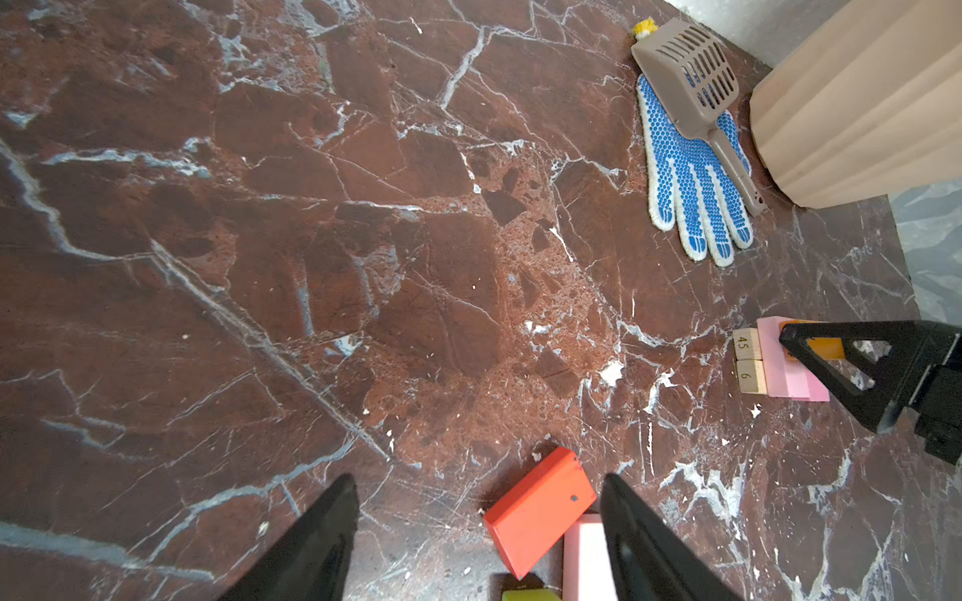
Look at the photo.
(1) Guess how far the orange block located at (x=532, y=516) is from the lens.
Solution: 176 mm.
